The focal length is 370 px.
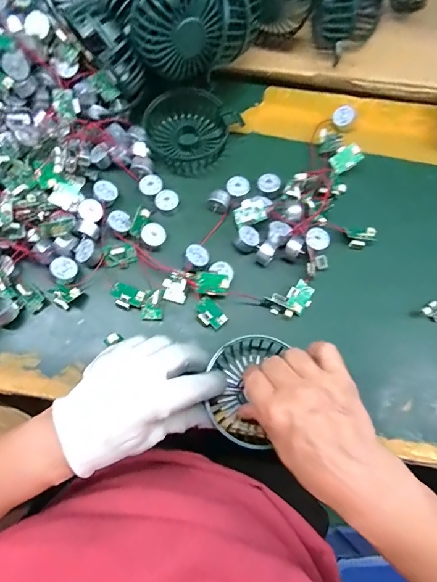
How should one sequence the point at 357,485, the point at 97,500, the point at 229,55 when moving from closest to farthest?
1. the point at 357,485
2. the point at 97,500
3. the point at 229,55

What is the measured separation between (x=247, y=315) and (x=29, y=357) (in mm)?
206

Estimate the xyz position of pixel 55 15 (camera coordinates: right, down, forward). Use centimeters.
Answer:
(-17.4, -29.5, 40.0)

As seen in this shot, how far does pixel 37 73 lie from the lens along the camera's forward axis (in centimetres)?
39.0

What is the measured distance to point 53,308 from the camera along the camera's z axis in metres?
0.354

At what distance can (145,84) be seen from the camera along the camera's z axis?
38.8 centimetres

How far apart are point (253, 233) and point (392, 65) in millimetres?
272

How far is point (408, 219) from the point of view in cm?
41.6

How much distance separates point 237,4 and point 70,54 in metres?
0.179

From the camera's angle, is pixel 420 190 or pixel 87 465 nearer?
pixel 87 465

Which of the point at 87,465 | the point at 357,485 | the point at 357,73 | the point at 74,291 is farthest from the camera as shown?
the point at 357,73

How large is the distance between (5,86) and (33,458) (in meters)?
0.335

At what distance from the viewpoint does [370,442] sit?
9.27 inches

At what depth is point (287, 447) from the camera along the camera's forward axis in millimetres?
246

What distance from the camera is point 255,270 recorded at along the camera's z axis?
0.378 metres

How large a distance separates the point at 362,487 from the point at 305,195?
10.57 inches

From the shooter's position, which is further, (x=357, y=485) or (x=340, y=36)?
(x=340, y=36)

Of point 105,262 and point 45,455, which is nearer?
point 45,455

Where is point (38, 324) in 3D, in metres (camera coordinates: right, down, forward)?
(-0.168, 0.031, 0.350)

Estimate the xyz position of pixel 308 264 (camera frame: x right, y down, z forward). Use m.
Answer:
(0.088, -0.025, 0.363)

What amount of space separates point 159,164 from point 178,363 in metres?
0.227

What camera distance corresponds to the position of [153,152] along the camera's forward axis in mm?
397

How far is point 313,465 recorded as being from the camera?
23.9 centimetres
